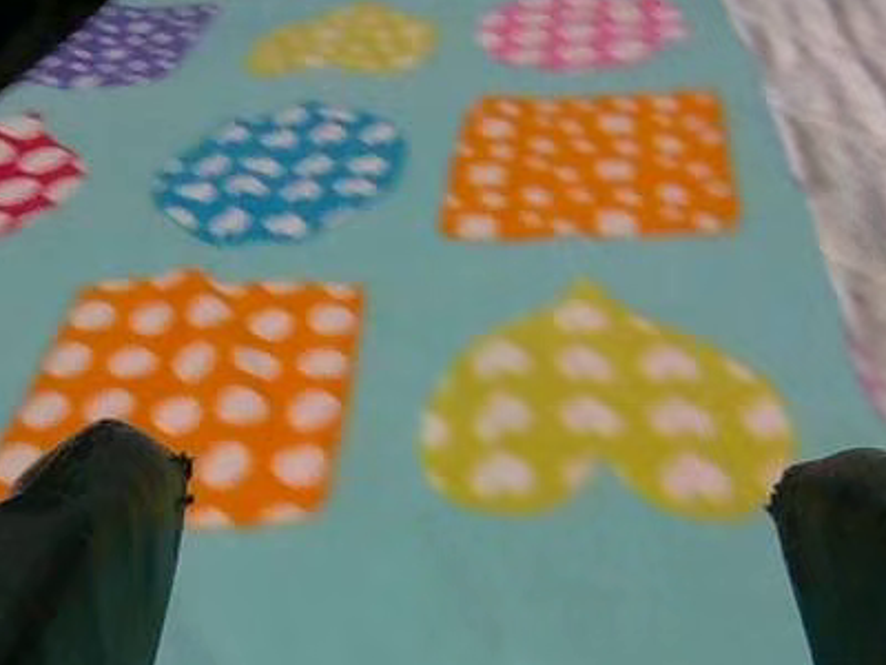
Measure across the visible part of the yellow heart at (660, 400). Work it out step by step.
Actual span ≈ 12.2 cm
Endpoints: (436, 395), (783, 403)
Span in the image = √((783 − 436)² + (403 − 395)²) = 347 px
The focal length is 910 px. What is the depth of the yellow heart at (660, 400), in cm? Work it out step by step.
Distance = focal length × actual span / span in the image = 910 × 12.2 / 347 = 32.0 cm
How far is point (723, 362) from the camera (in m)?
0.33
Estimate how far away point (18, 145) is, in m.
0.52
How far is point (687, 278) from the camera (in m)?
0.37
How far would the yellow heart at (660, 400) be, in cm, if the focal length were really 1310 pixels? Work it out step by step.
Distance = focal length × actual span / span in the image = 1310 × 12.2 / 347 = 46.1 cm
